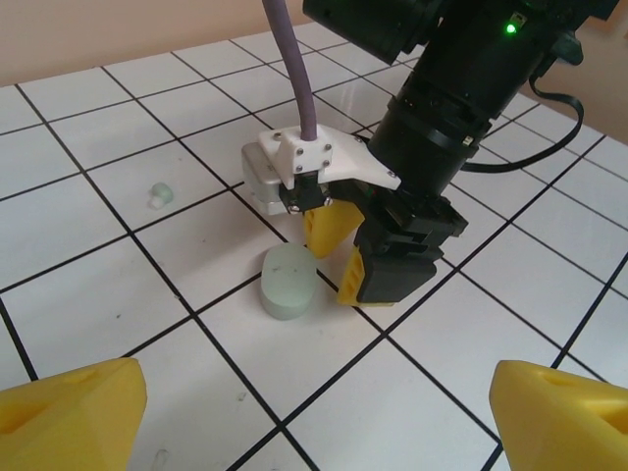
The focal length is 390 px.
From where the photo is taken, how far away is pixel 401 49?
0.20 meters

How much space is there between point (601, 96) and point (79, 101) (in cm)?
72.0

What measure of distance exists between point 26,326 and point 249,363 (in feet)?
0.51

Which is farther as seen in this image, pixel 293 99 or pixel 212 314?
pixel 293 99

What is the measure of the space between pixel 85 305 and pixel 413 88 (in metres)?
0.26

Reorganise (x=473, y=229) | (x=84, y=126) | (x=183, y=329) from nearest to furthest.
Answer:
(x=183, y=329), (x=473, y=229), (x=84, y=126)

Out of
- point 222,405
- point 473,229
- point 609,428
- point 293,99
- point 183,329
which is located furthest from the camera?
point 293,99

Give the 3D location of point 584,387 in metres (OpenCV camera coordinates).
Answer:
(0.051, 0.028, 0.072)

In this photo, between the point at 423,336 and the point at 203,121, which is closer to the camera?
the point at 423,336

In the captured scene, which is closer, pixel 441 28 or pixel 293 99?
pixel 441 28

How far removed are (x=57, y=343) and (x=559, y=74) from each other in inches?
29.01

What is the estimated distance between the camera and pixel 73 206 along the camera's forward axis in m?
0.34

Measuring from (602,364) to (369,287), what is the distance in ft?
0.67

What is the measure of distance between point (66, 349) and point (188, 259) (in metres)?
0.10

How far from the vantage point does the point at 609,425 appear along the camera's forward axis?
6.1cm

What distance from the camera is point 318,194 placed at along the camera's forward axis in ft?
0.66

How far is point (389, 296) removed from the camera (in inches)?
10.03

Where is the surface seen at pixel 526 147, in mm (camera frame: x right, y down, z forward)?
(275, -115, 494)

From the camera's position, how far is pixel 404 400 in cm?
25.7

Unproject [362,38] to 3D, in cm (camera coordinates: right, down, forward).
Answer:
(2.7, -10.6, 20.5)

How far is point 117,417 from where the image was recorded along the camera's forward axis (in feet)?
0.27

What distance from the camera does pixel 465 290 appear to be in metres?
0.33

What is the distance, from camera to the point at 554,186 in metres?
0.44
